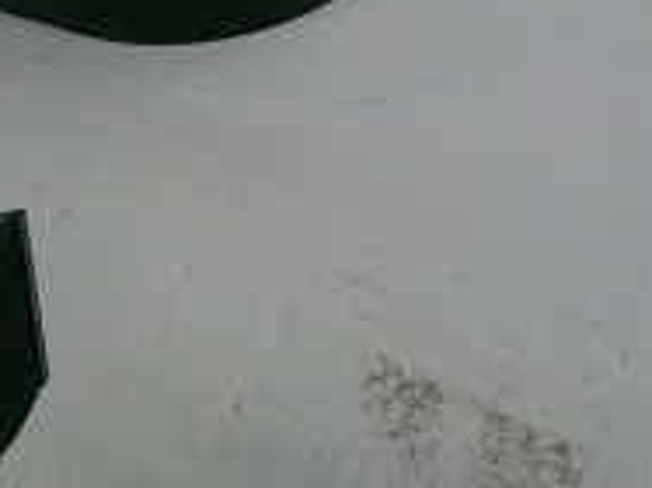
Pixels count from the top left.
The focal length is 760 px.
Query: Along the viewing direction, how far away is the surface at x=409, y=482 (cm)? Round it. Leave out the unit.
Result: 15
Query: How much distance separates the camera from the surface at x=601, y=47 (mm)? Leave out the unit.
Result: 250
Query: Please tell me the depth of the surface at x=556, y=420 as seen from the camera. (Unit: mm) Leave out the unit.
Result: 162
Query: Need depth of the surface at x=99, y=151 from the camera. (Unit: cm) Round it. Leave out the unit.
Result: 22
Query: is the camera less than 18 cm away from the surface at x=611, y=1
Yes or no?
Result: no
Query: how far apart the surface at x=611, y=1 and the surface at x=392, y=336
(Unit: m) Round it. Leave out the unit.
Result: 0.17
